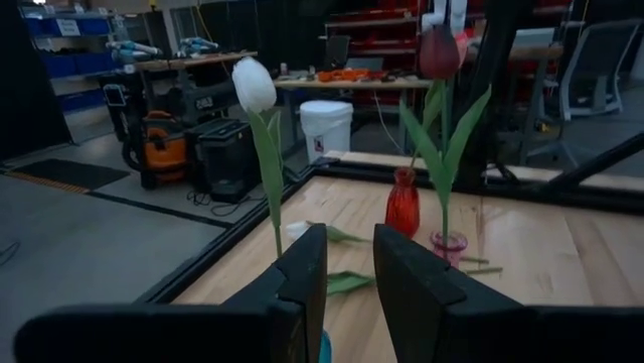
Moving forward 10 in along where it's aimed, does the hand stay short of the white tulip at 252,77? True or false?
false
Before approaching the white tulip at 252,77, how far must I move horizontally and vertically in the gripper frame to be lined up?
7.1 cm to the left, 4.7 cm up
